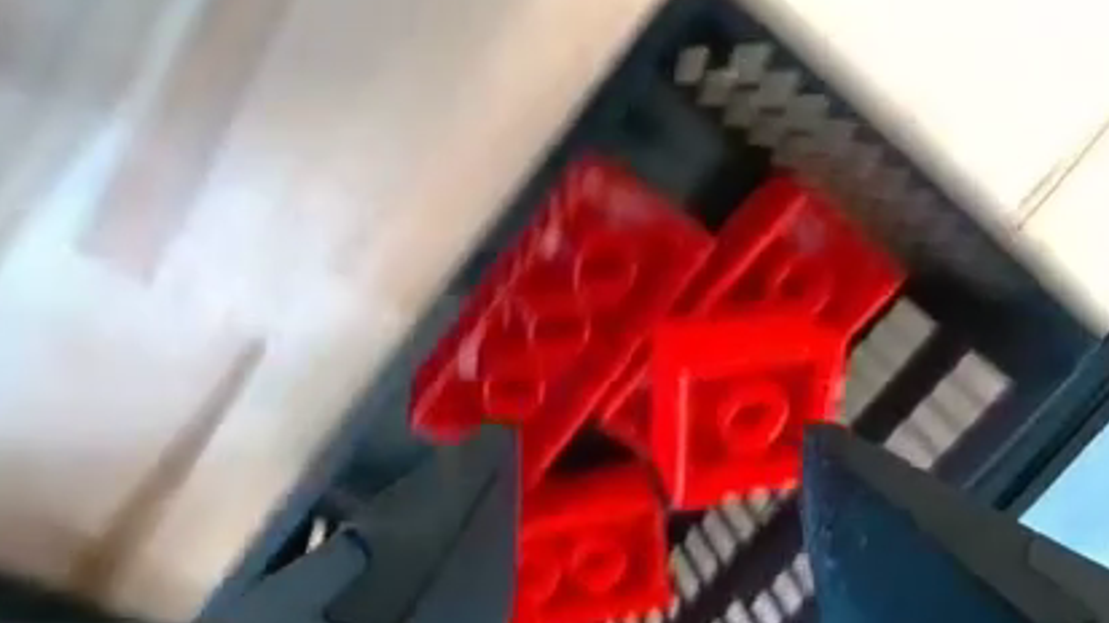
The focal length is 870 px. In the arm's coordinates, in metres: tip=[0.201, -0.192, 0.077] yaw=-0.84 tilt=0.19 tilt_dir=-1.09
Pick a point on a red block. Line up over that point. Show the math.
Red block: at (592, 535)
Where the gripper would land: (603, 320)
Error right in the picture ≈ -0.002 m
Error up in the picture ≈ -0.046 m
Picture right, in the arm's axes = (cos(yaw), sin(yaw)) = (cos(-0.84), sin(-0.84)) = (0.667, -0.745)
Picture up, in the arm's axes = (-sin(yaw), cos(yaw)) = (0.745, 0.667)
Move = error right · picture right + error up · picture up = -0.002 · (0.667, -0.745) + (-0.046) · (0.745, 0.667) = (-0.036, -0.029) m
Target = tip + move = (0.201, -0.192) + (-0.036, -0.029) = (0.165, -0.221) m
Length of the move = √((-0.036)² + (-0.029)²) = 0.046 m
Already lined up (within 0.02 m)? 0.046 ≥ 0.02, so no
